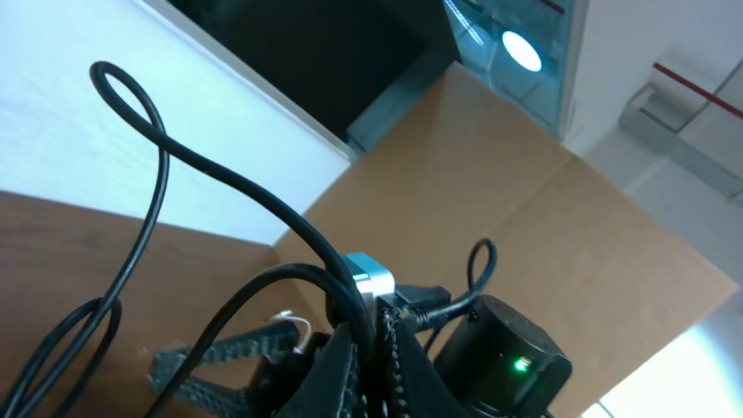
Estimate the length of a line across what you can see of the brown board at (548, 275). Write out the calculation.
Actual size ≈ 78.4 cm
Edges: (382, 143), (650, 356)
Size in the image = √((650 - 382)² + (356 - 143)²) = 342 px
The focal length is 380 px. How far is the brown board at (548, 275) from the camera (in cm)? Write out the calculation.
Distance from the camera = focal length · actual size / size in the image = 380 · 78.4 / 342 = 87.1 cm
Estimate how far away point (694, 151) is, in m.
2.561
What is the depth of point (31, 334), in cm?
45.8
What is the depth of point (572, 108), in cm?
207.5
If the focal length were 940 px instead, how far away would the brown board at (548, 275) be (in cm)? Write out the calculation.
Distance from the camera = focal length · actual size / size in the image = 940 · 78.4 / 342 = 215.5 cm
